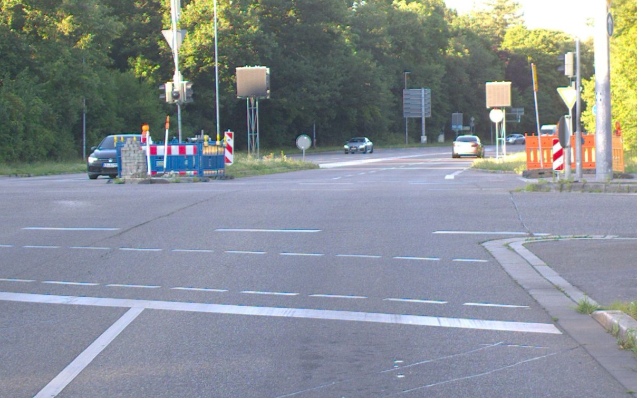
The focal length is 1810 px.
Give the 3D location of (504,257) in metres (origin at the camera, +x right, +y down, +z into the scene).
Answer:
(1.96, 0.61, 19.06)

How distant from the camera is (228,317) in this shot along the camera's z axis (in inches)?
547

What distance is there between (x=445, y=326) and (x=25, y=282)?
502 centimetres

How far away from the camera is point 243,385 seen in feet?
34.9

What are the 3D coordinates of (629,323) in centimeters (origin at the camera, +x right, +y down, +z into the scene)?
(219, 87, 1273)

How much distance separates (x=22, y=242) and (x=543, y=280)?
26.3ft

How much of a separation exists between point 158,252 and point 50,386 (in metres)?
9.78

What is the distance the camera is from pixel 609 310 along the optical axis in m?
13.9

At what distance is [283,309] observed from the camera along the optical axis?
14435 mm

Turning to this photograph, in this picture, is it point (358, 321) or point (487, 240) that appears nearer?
point (358, 321)

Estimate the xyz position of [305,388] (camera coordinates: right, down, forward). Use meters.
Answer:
(-0.07, 1.06, 10.27)

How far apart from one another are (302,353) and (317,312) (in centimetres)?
236

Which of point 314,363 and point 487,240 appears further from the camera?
point 487,240

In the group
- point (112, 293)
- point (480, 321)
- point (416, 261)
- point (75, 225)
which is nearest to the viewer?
point (480, 321)

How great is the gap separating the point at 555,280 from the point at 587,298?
171 cm

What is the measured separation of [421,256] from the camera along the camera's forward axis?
19.1 metres

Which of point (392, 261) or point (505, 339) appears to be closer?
point (505, 339)

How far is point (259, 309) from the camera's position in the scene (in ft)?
47.3

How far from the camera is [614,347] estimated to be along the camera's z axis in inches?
479

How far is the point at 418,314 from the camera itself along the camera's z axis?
1400cm

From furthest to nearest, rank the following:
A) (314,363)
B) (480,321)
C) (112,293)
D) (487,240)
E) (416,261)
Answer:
(487,240) > (416,261) > (112,293) > (480,321) > (314,363)

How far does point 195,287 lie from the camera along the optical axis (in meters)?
16.3

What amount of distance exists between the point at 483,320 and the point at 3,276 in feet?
18.9
